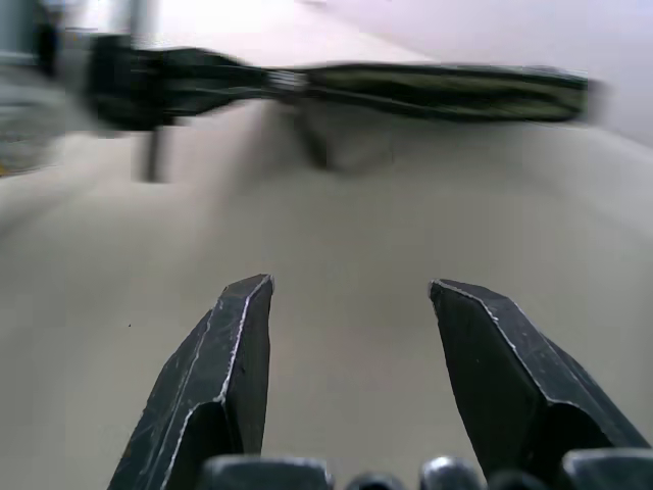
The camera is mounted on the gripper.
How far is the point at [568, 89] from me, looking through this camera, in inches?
Around 8.3 inches.
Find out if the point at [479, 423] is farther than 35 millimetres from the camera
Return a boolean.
True
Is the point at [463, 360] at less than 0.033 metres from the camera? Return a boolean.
False
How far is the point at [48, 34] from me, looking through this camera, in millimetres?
Somewhere near 202 millimetres.
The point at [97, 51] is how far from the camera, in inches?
8.5 inches, roughly.
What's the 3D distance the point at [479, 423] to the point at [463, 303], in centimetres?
2.3 centimetres or so.
